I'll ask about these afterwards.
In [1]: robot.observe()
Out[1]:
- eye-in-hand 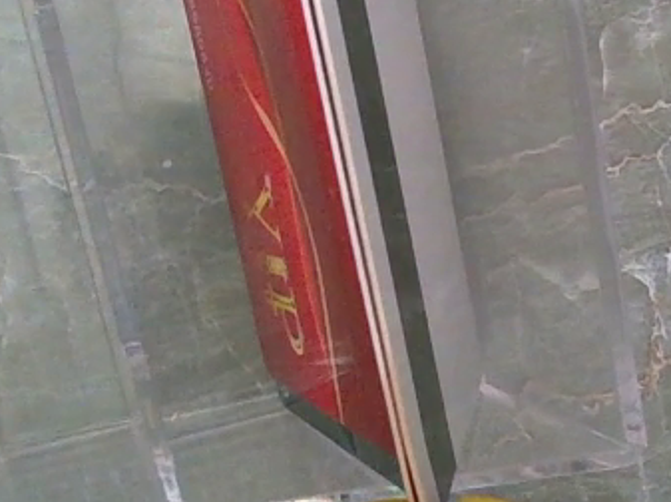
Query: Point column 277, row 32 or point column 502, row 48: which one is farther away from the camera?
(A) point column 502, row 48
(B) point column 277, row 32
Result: A
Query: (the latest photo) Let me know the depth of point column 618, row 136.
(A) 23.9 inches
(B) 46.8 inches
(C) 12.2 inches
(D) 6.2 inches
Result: D
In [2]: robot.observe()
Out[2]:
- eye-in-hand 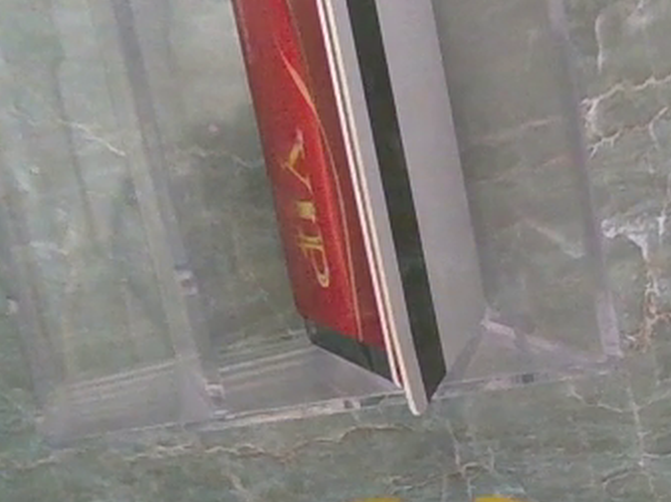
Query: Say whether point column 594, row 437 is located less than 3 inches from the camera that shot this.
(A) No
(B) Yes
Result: A
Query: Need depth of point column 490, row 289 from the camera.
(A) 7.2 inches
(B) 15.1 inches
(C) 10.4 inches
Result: A
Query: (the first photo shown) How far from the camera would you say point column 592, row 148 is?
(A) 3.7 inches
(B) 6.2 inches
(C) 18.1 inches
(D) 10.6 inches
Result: B
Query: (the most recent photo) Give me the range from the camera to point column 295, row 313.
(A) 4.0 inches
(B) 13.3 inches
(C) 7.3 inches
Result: C
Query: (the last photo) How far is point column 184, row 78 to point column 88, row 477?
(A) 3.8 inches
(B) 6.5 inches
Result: A
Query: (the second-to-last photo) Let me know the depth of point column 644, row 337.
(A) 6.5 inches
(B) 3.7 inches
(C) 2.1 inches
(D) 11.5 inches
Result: A
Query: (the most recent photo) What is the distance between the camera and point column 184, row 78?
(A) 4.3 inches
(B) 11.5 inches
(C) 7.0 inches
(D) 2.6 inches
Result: C
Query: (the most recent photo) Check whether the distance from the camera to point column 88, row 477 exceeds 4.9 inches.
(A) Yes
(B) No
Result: A
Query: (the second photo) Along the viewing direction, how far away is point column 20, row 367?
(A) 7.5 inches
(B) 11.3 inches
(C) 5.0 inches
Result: A
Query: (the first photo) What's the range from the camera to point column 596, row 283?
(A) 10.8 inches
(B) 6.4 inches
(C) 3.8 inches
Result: B
